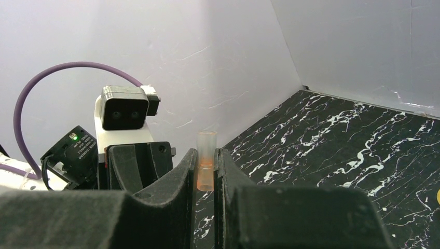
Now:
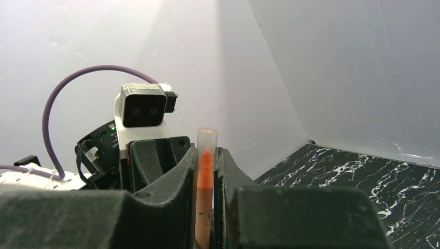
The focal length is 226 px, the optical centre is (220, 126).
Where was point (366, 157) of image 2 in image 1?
[362, 106]
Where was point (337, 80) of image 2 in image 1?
[339, 18]
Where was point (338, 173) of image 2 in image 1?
[331, 123]
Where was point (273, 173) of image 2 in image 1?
[265, 122]
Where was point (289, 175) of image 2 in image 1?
[281, 125]
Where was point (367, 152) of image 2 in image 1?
[363, 100]
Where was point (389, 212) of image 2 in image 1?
[382, 166]
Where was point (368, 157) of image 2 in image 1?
[364, 105]
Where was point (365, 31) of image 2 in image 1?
out of view
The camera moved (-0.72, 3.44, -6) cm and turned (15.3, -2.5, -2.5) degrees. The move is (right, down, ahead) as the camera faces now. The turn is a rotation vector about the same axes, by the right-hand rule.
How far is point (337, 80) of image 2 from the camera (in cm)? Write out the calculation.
Match in image 1: (339, 18)
Lens distortion: small
With the camera's turn undone = (339, 18) rotated by (-15.3, 2.5, 2.5) degrees = (345, 89)
Shift in y = 89 - 80 = 9 px, too small to triangulate
Depth by eye ≈ 68.9 cm
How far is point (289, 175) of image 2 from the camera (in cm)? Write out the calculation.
Match in image 1: (281, 125)
Lens distortion: small
With the camera's turn undone = (281, 125) rotated by (-15.3, 2.5, 2.5) degrees = (293, 190)
Shift in y = 190 - 175 = 15 px
Pixels from centre = 190 - 126 = 64 px
Depth = (focal length · move down - pixels from centre · move ahead) / shift = (226 · 3.44 - 64 · (-6)) / 15 = (777.44 - (-384)) / 15 = 1161.44 / 15 = 77.4 cm
